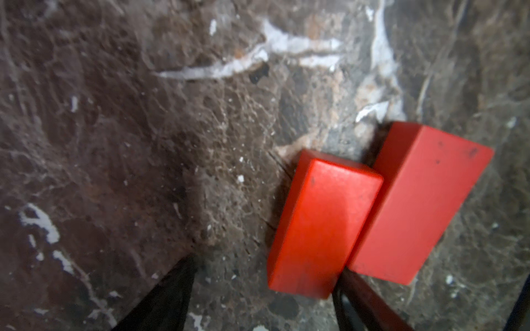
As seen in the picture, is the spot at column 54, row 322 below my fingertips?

Yes

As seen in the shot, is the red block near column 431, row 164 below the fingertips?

No

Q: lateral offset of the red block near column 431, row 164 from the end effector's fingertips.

Right by 6.0 cm

